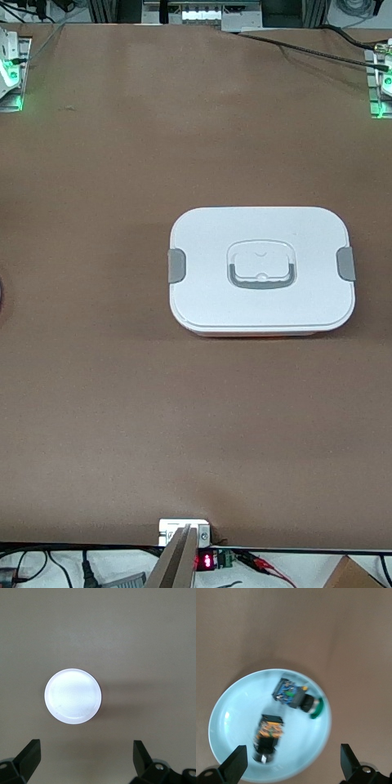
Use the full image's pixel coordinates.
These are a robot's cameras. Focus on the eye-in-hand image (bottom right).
Q: how far are the fingertips from the pale blue plate at (234, 715) in inches? Digits only. -> 4.7
Camera view: the orange switch at (267, 737) left or right of the gripper? -> left
up/down in my cam frame to face the small blue-and-green component at (295, 697) -> up
